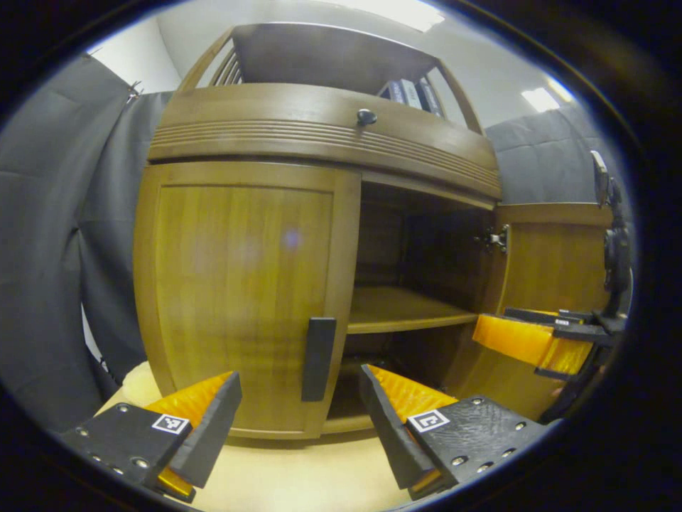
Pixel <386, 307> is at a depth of 39.7 cm.
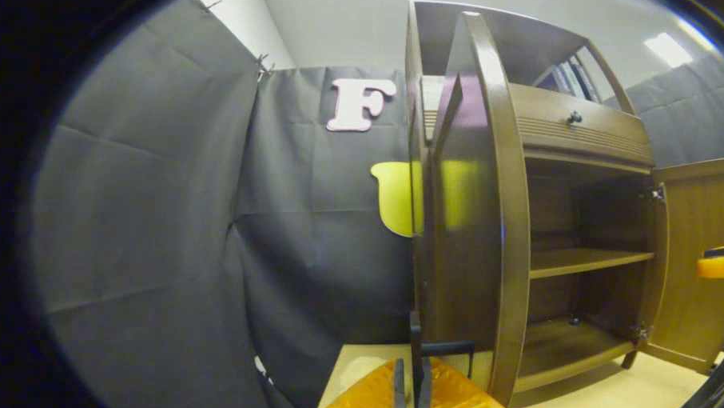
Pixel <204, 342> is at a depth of 63.0 cm.
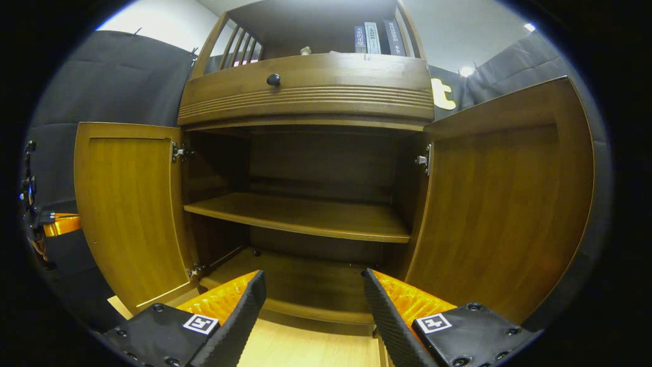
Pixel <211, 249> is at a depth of 52.8 cm.
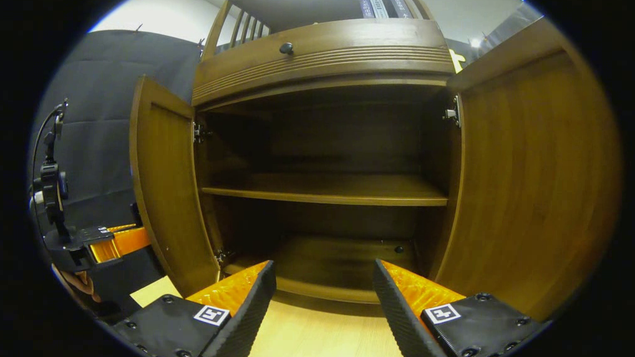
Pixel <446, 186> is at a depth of 30.3 cm.
